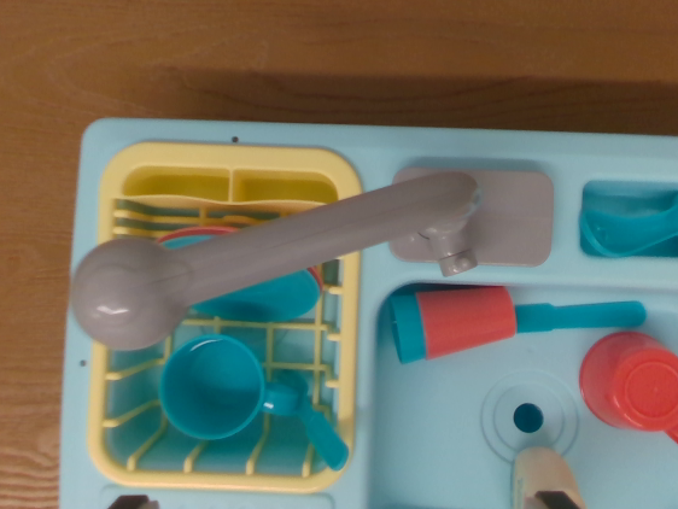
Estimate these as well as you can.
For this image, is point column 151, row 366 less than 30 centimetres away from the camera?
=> no
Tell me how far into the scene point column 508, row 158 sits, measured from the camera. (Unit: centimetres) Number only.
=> 39.2
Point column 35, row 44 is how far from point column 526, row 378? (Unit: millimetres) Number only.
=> 399
